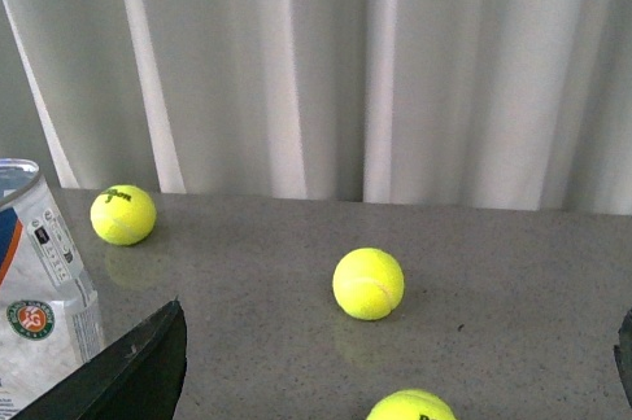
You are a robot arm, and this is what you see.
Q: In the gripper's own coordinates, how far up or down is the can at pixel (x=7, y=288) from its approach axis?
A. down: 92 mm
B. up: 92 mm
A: A. down: 92 mm
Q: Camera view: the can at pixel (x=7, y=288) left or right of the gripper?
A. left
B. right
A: A. left
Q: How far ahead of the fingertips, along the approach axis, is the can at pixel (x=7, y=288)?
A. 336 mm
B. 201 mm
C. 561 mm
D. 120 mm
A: D. 120 mm
